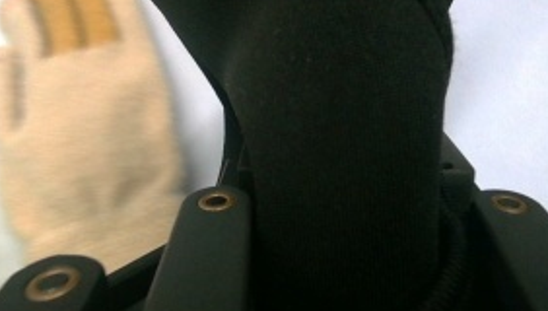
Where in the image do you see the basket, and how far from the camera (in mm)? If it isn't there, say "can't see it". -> can't see it
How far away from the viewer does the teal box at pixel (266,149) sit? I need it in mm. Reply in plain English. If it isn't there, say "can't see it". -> can't see it
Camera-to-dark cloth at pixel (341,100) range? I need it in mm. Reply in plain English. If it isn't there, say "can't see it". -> 70 mm or so.
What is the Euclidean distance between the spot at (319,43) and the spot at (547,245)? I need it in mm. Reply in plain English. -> approx 49 mm
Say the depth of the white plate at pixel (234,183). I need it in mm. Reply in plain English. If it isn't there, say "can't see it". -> can't see it
